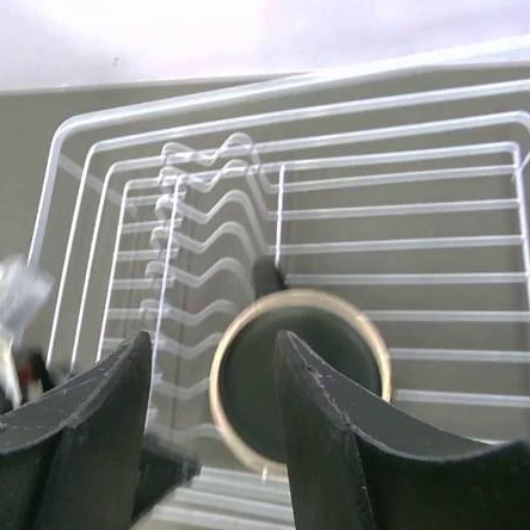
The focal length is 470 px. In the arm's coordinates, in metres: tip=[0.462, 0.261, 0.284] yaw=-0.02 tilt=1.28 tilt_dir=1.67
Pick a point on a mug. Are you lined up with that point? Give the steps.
Mug: pixel (334, 327)
Where the gripper would land if lowered vertically: (332, 416)
Offset right in the image ≈ 0.023 m
Offset up in the image ≈ 0.035 m
Image right, in the arm's axes = (cos(yaw), sin(yaw)) = (cos(-0.02), sin(-0.02)) = (1.000, -0.020)
Image up, in the arm's axes = (-sin(yaw), cos(yaw)) = (0.020, 1.000)
Move = offset right × image right + offset up × image up = 0.023 × (1.000, -0.020) + 0.035 × (0.020, 1.000) = (0.024, 0.035) m
New position = tip + move = (0.462, 0.261) + (0.024, 0.035) = (0.486, 0.296) m
Distance to move = √(0.024² + 0.035²) = 0.042 m
Lined up (within 0.02 m)? 0.042 ≥ 0.02, so no
